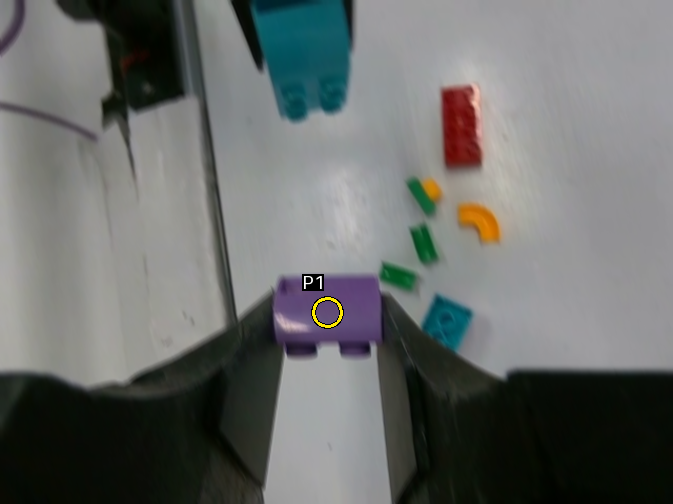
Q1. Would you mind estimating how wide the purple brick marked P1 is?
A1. 3 centimeters

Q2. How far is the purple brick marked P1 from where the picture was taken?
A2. 12 centimeters

